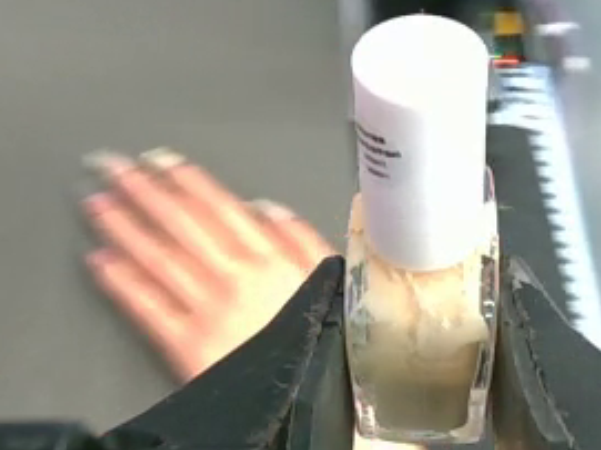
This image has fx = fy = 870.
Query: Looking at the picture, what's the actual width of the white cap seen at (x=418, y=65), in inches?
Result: about 0.6 inches
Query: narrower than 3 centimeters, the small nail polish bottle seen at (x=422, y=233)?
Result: yep
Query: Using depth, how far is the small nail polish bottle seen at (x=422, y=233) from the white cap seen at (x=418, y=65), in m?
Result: about 0.023 meters
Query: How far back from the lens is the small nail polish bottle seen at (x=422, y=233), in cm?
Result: about 10.7 centimeters
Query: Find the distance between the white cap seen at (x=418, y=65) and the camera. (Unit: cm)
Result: about 9.5 centimeters
